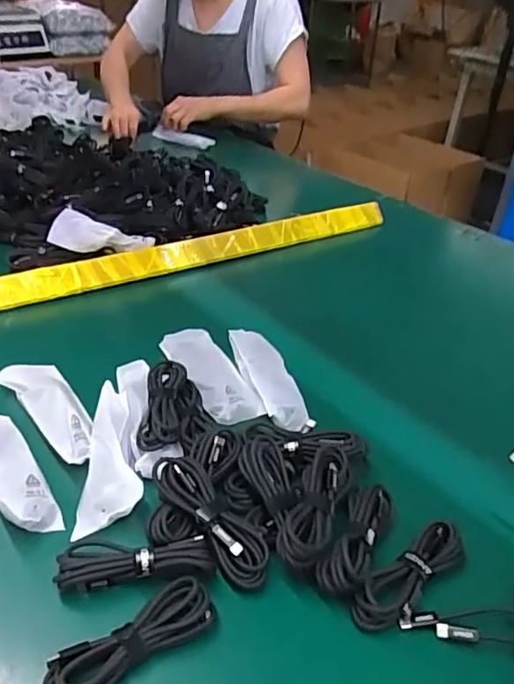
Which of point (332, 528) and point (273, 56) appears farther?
point (273, 56)

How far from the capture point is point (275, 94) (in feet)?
4.502

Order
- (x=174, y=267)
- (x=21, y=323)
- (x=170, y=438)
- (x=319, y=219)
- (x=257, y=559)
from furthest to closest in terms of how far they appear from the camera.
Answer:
(x=319, y=219)
(x=174, y=267)
(x=21, y=323)
(x=170, y=438)
(x=257, y=559)

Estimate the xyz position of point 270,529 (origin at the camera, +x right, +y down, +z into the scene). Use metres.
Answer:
(0.010, 0.142, 0.418)

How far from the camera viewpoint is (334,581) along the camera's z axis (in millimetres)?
379

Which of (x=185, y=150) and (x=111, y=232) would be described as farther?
(x=185, y=150)

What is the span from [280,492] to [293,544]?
0.171 ft

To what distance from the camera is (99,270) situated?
0.753 meters

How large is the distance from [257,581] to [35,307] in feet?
1.571

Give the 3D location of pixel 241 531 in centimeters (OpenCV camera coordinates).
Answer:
(-1.2, 14.0, 40.8)

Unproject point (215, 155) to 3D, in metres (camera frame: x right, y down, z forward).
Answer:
(-0.095, -0.419, 1.306)

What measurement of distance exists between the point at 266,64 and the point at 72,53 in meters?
0.865

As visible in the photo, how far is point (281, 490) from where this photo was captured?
16.98 inches

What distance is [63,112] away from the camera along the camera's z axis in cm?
141.3

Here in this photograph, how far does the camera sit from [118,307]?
76.6 centimetres

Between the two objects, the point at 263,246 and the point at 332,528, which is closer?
the point at 332,528

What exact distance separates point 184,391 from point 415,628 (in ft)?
0.937

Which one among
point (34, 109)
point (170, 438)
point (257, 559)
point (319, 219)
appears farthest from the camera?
point (34, 109)

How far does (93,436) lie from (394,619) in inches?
11.13

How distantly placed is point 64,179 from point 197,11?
75.5 centimetres

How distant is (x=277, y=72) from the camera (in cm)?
140.3

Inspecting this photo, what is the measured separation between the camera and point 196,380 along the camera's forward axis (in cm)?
57.4

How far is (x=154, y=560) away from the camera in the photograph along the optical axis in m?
0.385
